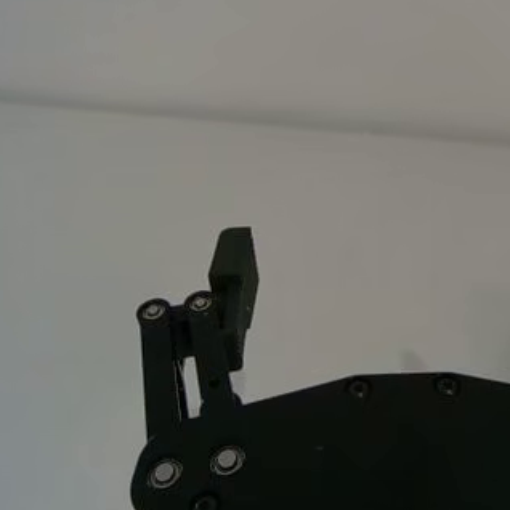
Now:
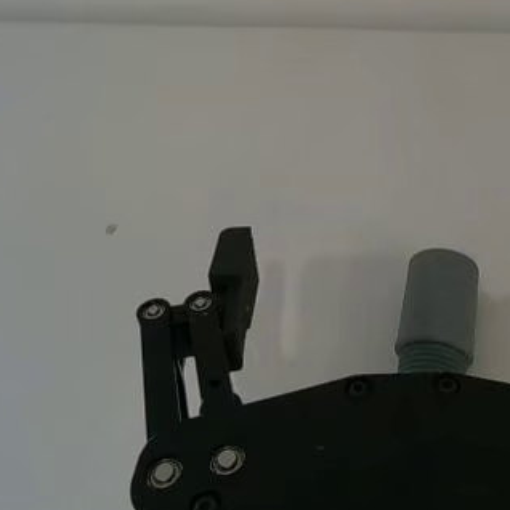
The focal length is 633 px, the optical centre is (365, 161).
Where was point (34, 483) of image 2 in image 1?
hidden
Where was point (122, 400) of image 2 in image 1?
hidden
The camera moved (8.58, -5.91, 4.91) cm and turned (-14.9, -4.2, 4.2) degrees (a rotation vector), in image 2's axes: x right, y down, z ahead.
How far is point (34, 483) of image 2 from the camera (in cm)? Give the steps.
Same point in image 1: hidden, so can't triangulate
Estimated depth ≈ 23.3 cm
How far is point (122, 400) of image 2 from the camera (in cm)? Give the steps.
Same point in image 1: hidden, so can't triangulate
Estimated depth ≈ 24.8 cm
